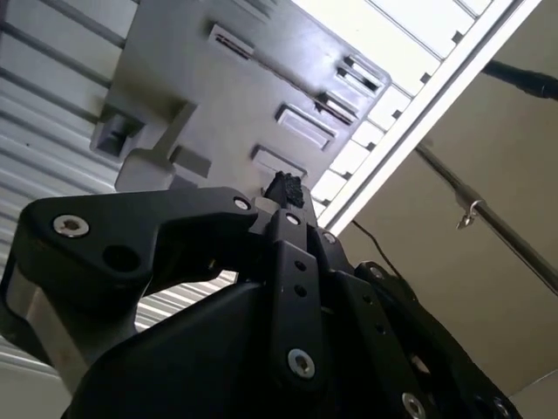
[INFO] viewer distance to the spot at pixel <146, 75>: 30.6 centimeters
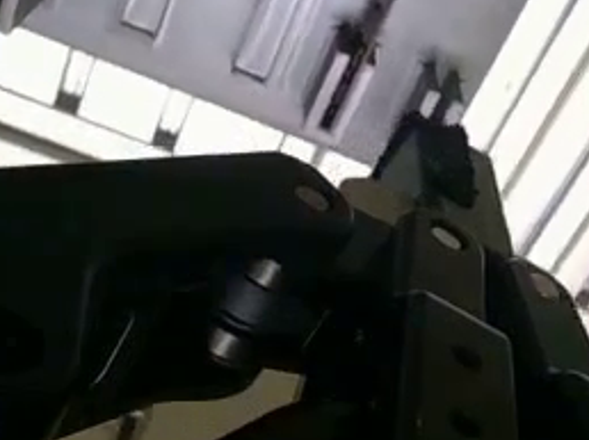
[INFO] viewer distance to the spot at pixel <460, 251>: 11.8 centimeters
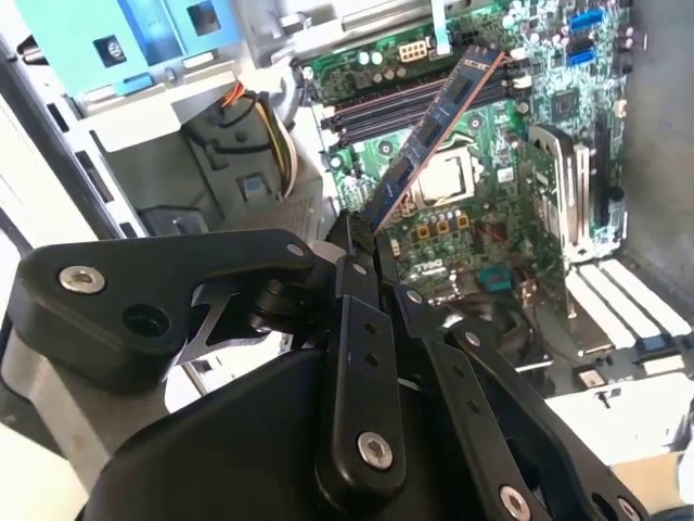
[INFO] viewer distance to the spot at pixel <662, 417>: 54.7 centimeters
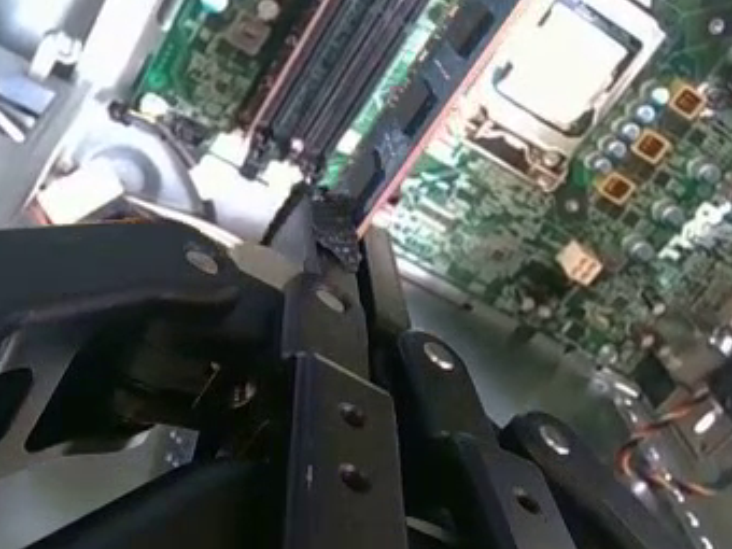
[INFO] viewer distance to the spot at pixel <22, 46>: 28.7 centimeters
